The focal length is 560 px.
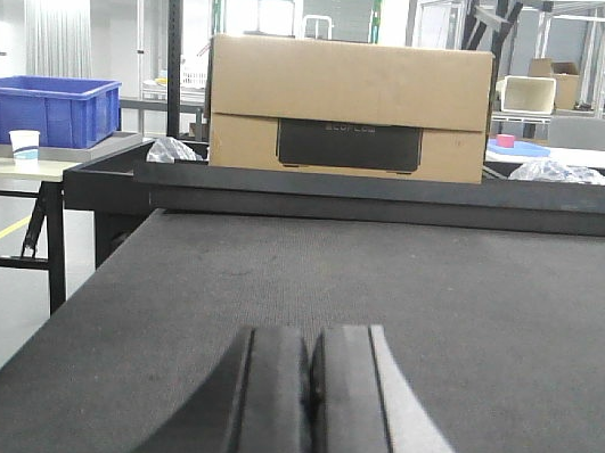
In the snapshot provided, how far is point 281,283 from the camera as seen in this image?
64.4cm

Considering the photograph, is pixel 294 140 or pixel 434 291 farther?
pixel 294 140

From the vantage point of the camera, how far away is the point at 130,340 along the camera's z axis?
492 mm

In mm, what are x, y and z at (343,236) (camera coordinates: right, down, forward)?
(62, 15, 848)

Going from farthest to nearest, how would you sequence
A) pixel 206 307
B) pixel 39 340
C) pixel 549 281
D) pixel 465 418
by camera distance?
pixel 549 281, pixel 206 307, pixel 39 340, pixel 465 418

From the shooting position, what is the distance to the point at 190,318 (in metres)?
0.540

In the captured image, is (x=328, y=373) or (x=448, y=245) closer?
(x=328, y=373)

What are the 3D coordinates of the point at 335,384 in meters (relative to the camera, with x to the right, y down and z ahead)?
(0.005, 0.026, 0.094)

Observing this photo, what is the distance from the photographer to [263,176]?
0.887 metres

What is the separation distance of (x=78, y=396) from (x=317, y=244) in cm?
44.4

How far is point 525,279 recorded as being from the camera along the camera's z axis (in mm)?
706

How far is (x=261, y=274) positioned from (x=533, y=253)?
0.411 meters

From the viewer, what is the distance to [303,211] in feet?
3.005

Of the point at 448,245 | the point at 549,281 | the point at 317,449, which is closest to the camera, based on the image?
the point at 317,449

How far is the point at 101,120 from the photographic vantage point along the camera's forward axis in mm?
1498

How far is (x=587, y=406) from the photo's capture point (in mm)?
436

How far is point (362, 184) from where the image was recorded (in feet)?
2.943

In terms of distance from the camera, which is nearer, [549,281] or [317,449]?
[317,449]

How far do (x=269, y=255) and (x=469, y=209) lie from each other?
375mm

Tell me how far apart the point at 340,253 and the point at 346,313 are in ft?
0.657

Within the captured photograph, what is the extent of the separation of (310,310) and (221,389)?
49.0cm

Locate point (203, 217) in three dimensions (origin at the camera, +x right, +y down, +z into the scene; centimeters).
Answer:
(-15.9, -1.4, 90.5)

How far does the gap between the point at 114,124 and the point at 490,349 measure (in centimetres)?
137.8
